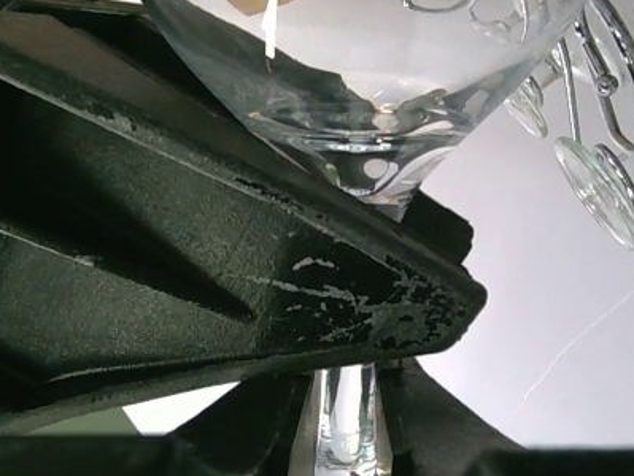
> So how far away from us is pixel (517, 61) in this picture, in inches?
3.2 in
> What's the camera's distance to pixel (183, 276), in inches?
3.7 in
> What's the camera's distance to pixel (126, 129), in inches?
3.1 in
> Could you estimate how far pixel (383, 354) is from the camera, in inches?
3.8 in
